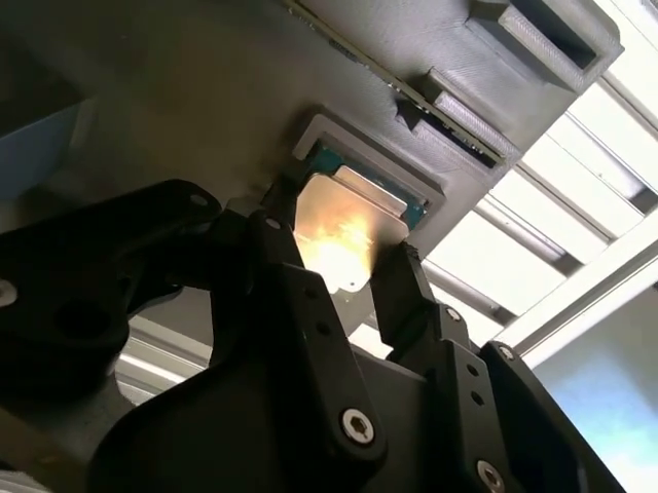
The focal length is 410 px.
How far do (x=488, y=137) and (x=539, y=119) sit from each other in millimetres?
33

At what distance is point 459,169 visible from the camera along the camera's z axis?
0.508 feet

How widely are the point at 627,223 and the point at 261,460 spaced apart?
19.0 centimetres

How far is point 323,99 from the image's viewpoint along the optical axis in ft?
0.468

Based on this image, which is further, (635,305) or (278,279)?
(635,305)

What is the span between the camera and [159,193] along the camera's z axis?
0.101 m

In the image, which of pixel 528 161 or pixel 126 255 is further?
pixel 528 161

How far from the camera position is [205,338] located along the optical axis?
0.690ft

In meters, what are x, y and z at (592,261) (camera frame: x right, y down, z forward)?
(0.124, 0.007, 0.188)

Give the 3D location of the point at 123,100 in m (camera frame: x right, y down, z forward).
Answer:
(-0.072, -0.052, 0.143)

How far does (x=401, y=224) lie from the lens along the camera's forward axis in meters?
0.146

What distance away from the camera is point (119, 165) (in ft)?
0.512

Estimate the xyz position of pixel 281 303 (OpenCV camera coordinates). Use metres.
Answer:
(-0.009, 0.012, 0.082)

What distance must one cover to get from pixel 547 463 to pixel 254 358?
6.6cm

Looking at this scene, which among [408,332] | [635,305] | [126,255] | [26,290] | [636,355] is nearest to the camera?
[26,290]

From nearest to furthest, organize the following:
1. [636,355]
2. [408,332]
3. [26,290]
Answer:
[26,290]
[408,332]
[636,355]

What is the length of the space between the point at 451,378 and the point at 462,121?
78mm

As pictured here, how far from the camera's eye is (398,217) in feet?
0.477

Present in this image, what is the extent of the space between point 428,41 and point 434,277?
4.14 inches

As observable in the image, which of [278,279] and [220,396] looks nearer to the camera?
[220,396]

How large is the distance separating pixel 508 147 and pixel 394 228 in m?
0.046

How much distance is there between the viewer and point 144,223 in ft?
0.297

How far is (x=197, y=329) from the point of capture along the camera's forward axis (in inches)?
8.10
